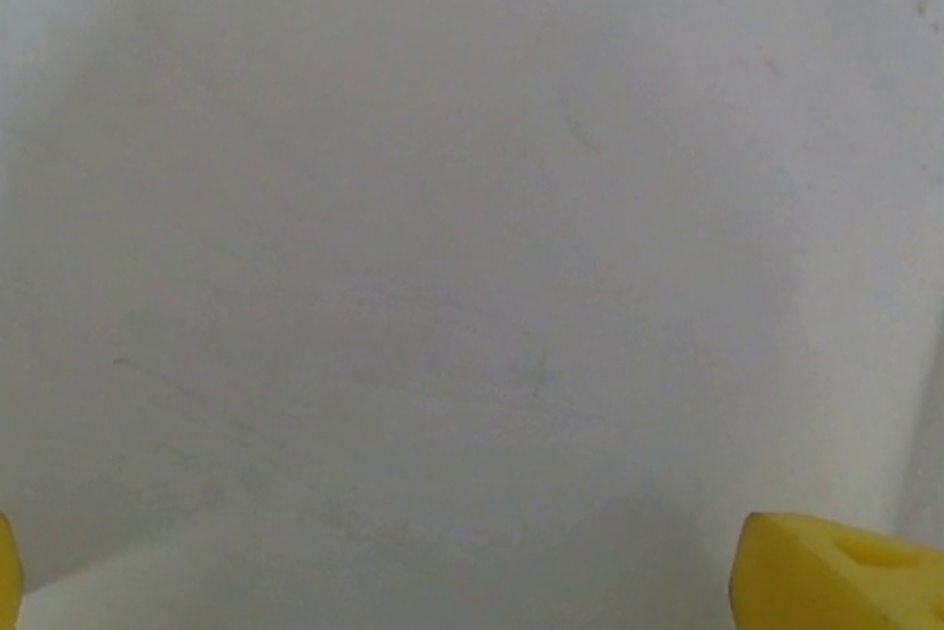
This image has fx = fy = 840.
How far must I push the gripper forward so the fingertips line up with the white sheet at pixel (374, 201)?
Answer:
4.9 cm.
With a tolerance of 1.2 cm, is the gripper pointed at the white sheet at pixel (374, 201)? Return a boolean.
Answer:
False
